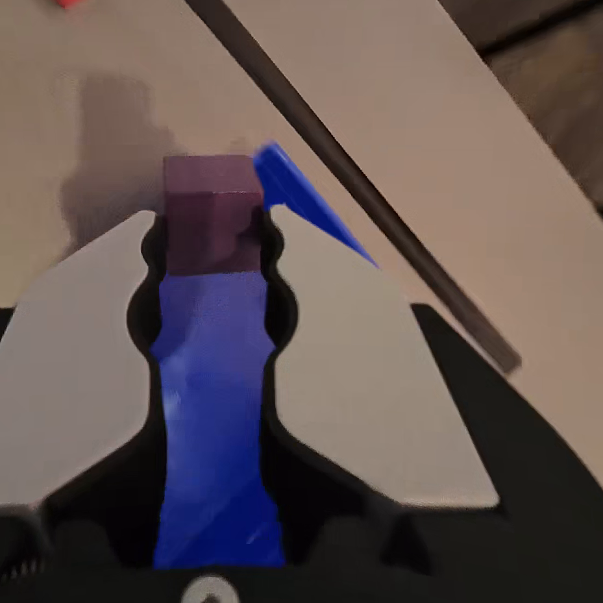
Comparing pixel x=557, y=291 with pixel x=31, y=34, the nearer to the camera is pixel x=31, y=34.
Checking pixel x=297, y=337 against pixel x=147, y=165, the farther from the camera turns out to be pixel x=147, y=165.
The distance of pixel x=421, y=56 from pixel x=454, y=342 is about 43 cm.
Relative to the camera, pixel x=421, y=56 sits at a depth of 45 cm.
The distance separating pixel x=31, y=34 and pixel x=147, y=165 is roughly 12 cm.
